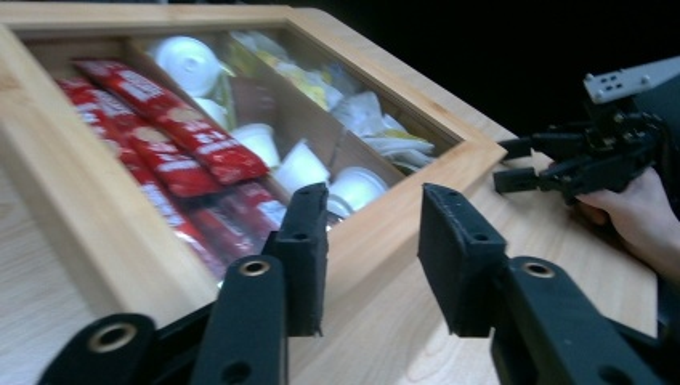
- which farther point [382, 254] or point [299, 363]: point [299, 363]
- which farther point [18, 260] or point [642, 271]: point [642, 271]
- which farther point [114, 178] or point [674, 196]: point [674, 196]
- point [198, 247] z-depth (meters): 0.13
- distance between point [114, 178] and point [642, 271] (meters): 0.45
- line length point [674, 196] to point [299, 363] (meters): 0.38
